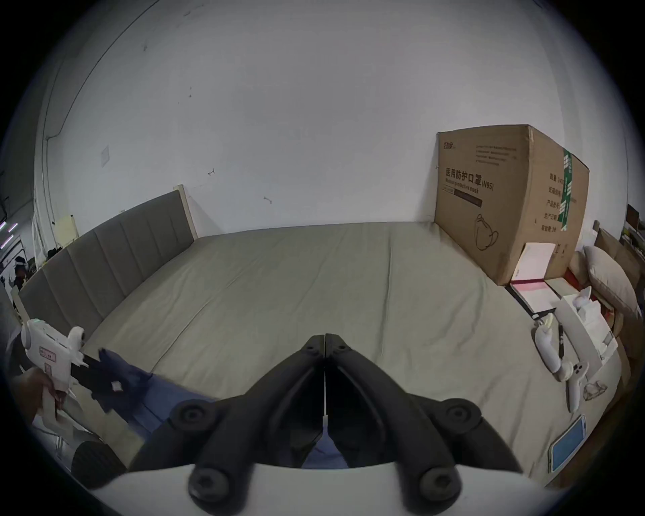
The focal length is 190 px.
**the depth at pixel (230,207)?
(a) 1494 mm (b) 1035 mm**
(b) 1035 mm

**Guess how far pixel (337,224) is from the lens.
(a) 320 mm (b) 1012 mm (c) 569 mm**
(b) 1012 mm

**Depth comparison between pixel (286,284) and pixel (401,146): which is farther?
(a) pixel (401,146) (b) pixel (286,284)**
(a) pixel (401,146)

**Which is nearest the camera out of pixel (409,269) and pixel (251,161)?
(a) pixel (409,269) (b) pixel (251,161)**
(a) pixel (409,269)

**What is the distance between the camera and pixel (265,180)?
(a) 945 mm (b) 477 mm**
(a) 945 mm

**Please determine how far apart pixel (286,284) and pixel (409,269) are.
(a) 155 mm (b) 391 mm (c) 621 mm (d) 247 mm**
(b) 391 mm

